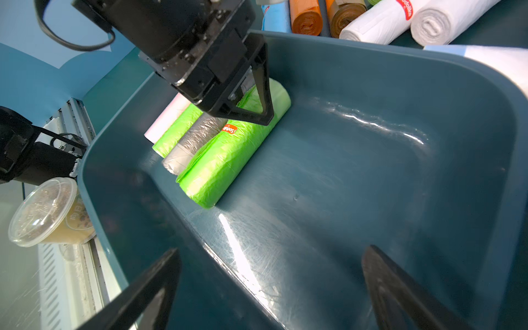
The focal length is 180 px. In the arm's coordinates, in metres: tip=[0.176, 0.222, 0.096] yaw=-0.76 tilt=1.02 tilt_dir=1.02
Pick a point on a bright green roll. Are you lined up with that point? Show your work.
Bright green roll: at (215, 166)
Where the gripper would land if lowered vertically: (300, 268)
Gap right in the picture ~ -0.071 m
Gap up in the picture ~ 0.084 m
Picture right, in the arm's axes = (cos(yaw), sin(yaw)) = (cos(-0.76), sin(-0.76)) = (0.725, -0.689)
Picture up, in the arm's axes = (-sin(yaw), cos(yaw)) = (0.689, 0.725)
Move = gap right * picture right + gap up * picture up = -0.071 * (0.725, -0.689) + 0.084 * (0.689, 0.725) = (0.006, 0.110) m
New position = tip + move = (0.176, 0.222) + (0.006, 0.110) = (0.182, 0.332) m
Distance to move = sqrt(0.006**2 + 0.110**2) = 0.110 m
Lined up (within 0.02 m)? 0.110 >= 0.02, so no
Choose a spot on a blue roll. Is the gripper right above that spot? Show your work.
Blue roll: at (275, 21)
Where the gripper would land if lowered vertically: (300, 268)
Gap right in the picture ~ -0.003 m
Gap up in the picture ~ 0.308 m
Picture right, in the arm's axes = (cos(yaw), sin(yaw)) = (cos(-0.76), sin(-0.76)) = (0.725, -0.689)
Picture up, in the arm's axes = (-sin(yaw), cos(yaw)) = (0.689, 0.725)
Move = gap right * picture right + gap up * picture up = -0.003 * (0.725, -0.689) + 0.308 * (0.689, 0.725) = (0.210, 0.225) m
New position = tip + move = (0.176, 0.222) + (0.210, 0.225) = (0.386, 0.447) m
Distance to move = sqrt(0.210**2 + 0.225**2) = 0.308 m
Lined up (within 0.02 m)? 0.308 >= 0.02, so no
